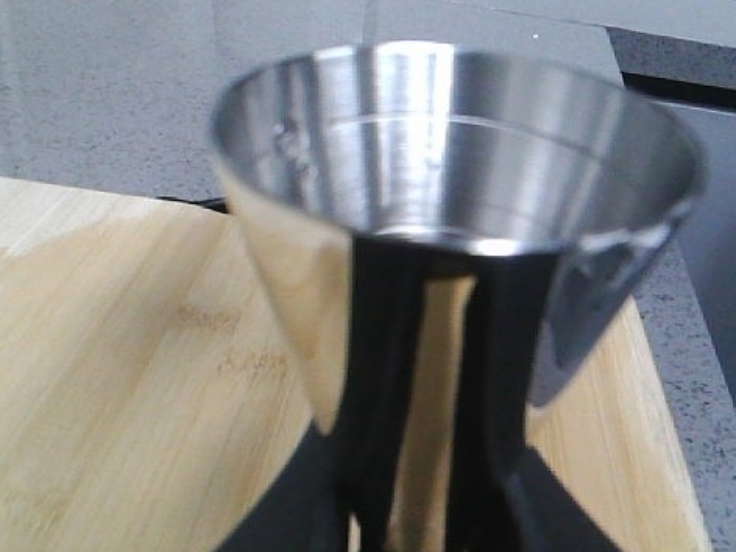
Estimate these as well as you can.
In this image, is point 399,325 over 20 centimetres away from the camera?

No.

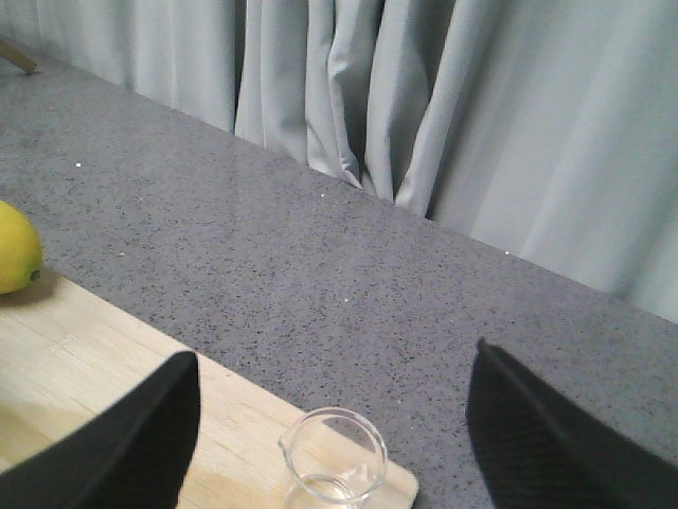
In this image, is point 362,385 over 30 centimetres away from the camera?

Yes.

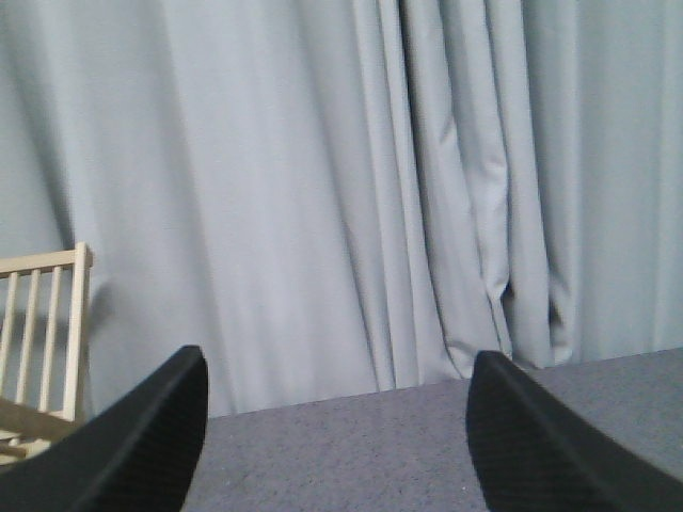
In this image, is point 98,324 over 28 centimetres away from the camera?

Yes.

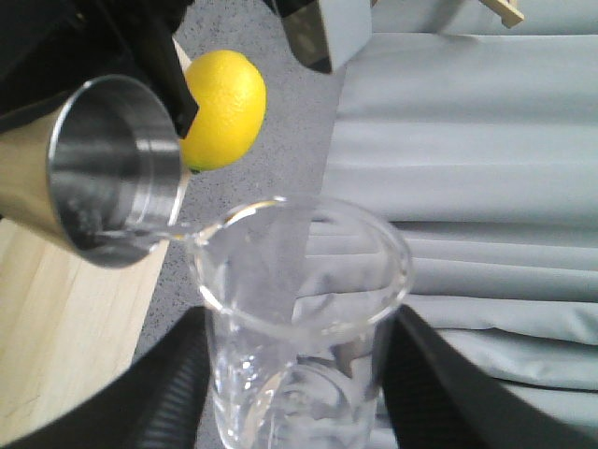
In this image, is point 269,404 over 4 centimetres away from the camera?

Yes.

